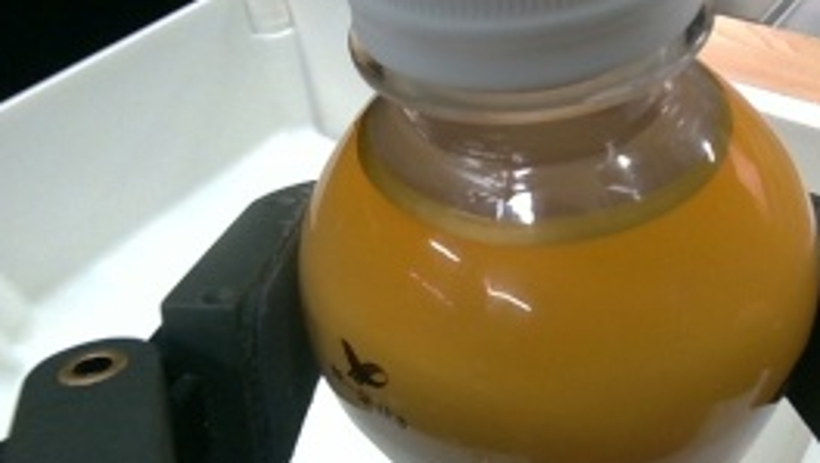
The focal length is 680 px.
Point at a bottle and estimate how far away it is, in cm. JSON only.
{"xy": [560, 247], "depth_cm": 6.5}
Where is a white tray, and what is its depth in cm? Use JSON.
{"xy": [29, 231], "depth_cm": 26.6}
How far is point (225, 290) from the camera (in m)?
0.072
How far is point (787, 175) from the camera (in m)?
0.080
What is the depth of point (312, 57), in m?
0.328
